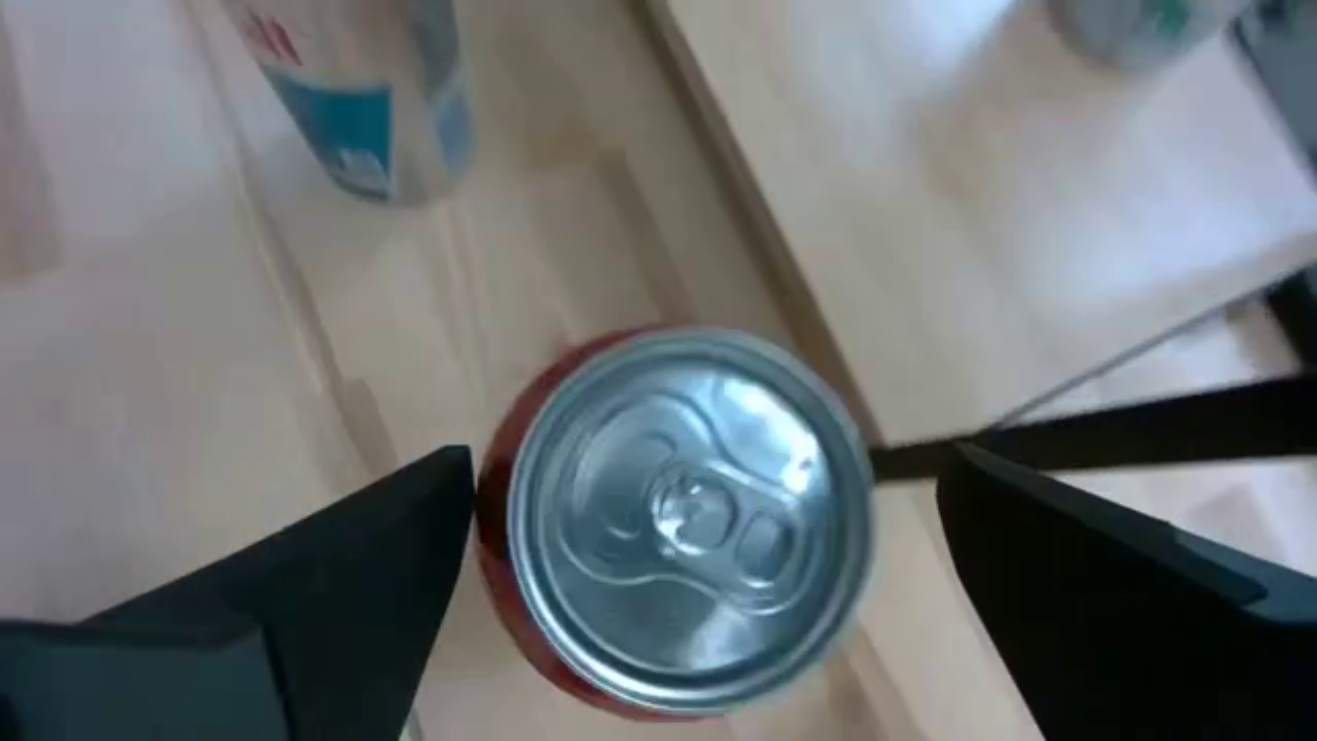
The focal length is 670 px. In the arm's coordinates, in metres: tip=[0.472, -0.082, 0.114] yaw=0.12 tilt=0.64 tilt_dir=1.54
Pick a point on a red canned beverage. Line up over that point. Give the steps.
Red canned beverage: pixel (673, 517)
Spot straight below the gripper: (719, 477)
Error right in the picture ≈ -0.009 m
Error up in the picture ≈ -0.007 m
Picture right, in the arm's axes = (cos(yaw), sin(yaw)) = (cos(0.12), sin(0.12)) = (0.993, 0.120)
Picture up, in the arm's axes = (-sin(yaw), cos(yaw)) = (-0.120, 0.993)
Move = error right × picture right + error up × picture up = -0.009 × (0.993, 0.120) + (-0.007) × (-0.120, 0.993) = (-0.008, -0.008) m
New position = tip + move = (0.472, -0.082) + (-0.008, -0.008) = (0.464, -0.090) m
Distance to move = √((-0.008)² + (-0.008)²) = 0.011 m
Lined up before the move (within 0.02 m)? 0.011 < 0.02, so yes
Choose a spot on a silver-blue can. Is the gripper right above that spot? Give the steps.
Silver-blue can: pixel (359, 58)
Spot straight below the gripper: (719, 477)
Error right in the picture ≈ -0.077 m
Error up in the picture ≈ 0.097 m
Picture right, in the arm's axes = (cos(yaw), sin(yaw)) = (cos(0.12), sin(0.12)) = (0.993, 0.120)
Picture up, in the arm's axes = (-sin(yaw), cos(yaw)) = (-0.120, 0.993)
Move = error right × picture right + error up × picture up = -0.077 × (0.993, 0.120) + 0.097 × (-0.120, 0.993) = (-0.088, 0.087) m
New position = tip + move = (0.472, -0.082) + (-0.088, 0.087) = (0.384, 0.005) m
Distance to move = √((-0.088)² + 0.087²) = 0.124 m
Lined up (within 0.02 m)? 0.124 ≥ 0.02, so no
